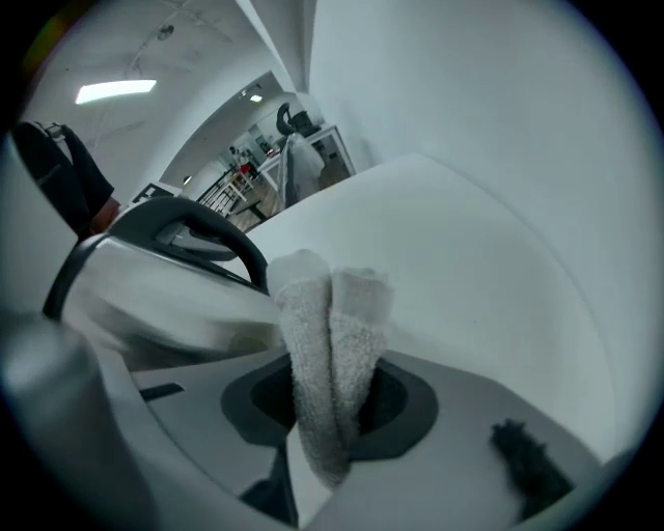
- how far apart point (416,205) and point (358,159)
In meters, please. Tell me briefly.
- Straight line: 1.223 m.
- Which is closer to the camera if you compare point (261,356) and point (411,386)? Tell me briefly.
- Point (411,386).
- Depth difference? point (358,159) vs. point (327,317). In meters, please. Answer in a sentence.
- The gap is 1.083 m.
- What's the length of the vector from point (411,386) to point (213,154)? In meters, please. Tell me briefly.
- 7.168 m
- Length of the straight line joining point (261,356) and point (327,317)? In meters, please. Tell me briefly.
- Roughly 0.044 m in a straight line.
